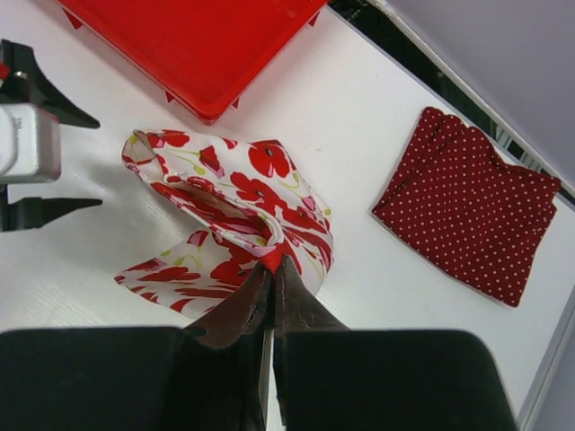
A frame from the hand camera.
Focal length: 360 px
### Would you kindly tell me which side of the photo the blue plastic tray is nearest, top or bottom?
The top, but the tray is red.

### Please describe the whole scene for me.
A gripper is pinching a piece of white fabric with red flowers above a white surface. A dark red fabric item with light dots lies flat on the right, and part of a red plastic container shows at the top. Part of another gripper with black fingers reaches in from the left edge.

### What's the distance to pixel (406, 250) from the camera position (m)?
Approximately 0.496 m.

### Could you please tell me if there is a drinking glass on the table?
No, there is no drinking glass in view.

### Quick one: depth of the dark red dotted skirt seen at (467, 216) (m)?
Approximately 0.508 m.

### camera to pixel (437, 16) distance pls
(in m)
Approximately 0.528 m.

